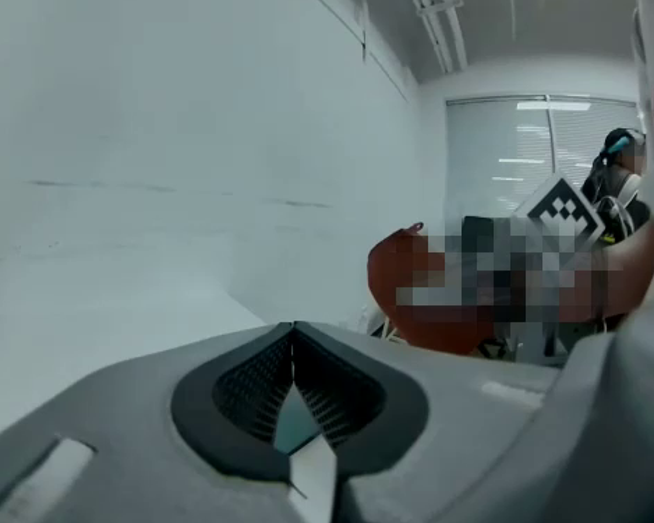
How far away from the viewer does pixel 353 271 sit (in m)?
1.215

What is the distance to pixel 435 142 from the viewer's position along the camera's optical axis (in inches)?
75.82

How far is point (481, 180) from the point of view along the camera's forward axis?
1792 mm

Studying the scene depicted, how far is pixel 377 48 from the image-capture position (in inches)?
41.25

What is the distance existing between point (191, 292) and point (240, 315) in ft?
0.515

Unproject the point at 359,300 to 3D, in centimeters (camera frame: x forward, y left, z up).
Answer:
(135.0, -20.3, -24.8)

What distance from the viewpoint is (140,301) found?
410mm

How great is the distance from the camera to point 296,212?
0.785 metres

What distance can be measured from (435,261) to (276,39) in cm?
90.2

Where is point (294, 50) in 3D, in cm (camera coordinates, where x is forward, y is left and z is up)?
(56.8, 10.5, 82.4)

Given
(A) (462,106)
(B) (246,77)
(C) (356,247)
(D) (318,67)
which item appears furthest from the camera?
(A) (462,106)

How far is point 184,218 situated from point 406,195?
67.51 inches

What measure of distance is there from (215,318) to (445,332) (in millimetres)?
496

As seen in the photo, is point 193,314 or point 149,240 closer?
point 149,240

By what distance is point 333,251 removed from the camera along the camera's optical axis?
1.025 m

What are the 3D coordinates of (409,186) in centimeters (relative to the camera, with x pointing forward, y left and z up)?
(175.8, -75.1, 64.9)

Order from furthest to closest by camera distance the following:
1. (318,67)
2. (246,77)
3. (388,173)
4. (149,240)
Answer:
(388,173)
(318,67)
(246,77)
(149,240)

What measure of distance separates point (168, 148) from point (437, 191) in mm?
2315

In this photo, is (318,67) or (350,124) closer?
(318,67)

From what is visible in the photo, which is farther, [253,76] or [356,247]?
[356,247]

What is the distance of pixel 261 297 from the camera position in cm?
73.4

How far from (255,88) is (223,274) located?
61.4 centimetres

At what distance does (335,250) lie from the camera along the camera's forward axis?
1.034 metres
